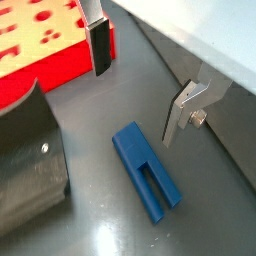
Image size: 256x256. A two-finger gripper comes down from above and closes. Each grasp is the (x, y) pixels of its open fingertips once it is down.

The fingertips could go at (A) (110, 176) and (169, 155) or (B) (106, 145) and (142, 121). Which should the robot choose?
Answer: A

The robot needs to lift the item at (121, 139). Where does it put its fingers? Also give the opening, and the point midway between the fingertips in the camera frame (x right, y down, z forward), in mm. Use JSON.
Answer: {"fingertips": [[122, 185], [161, 154]], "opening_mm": 62, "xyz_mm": [23, 41, 206]}

